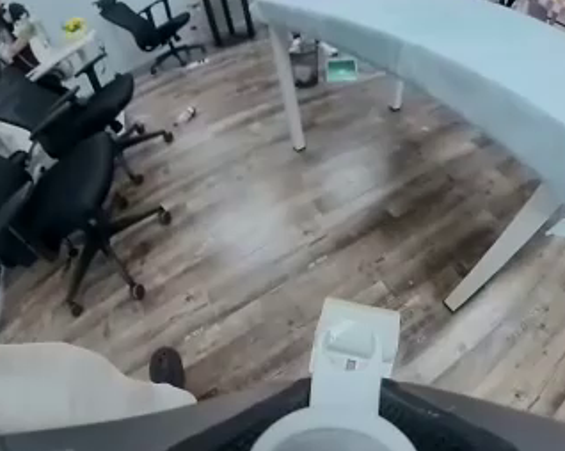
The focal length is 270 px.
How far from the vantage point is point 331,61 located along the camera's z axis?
1903mm

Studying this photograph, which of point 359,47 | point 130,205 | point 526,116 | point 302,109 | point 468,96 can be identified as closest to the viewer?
point 526,116

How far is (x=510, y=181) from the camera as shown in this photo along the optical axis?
103.3 centimetres

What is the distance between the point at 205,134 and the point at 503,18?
163.6 centimetres

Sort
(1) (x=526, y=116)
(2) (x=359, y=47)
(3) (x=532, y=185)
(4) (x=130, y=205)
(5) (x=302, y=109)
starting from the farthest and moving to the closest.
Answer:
(5) (x=302, y=109) > (4) (x=130, y=205) > (3) (x=532, y=185) > (2) (x=359, y=47) > (1) (x=526, y=116)

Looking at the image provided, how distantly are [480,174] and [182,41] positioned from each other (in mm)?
3453

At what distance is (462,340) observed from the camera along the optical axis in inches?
28.43

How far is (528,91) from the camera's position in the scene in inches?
11.49

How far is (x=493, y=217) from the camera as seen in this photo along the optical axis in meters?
0.953

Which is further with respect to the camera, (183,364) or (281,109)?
(281,109)

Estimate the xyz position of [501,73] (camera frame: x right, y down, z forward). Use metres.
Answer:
(0.352, -0.273, 0.330)

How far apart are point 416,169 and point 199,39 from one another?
126.34 inches

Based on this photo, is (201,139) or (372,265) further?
(201,139)

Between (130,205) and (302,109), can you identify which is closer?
(130,205)

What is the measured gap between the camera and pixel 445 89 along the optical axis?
16.19 inches

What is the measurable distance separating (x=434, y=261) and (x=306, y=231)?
1.757 feet

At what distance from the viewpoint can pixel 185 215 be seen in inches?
52.69

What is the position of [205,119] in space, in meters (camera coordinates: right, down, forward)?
(-0.543, -0.720, 1.833)

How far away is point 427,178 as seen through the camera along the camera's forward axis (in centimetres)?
115.1

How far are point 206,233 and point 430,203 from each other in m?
1.016

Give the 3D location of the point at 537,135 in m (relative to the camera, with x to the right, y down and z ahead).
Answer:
(0.372, -0.149, 0.284)

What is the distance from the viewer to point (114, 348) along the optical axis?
1.020 m

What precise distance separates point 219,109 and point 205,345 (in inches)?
61.71
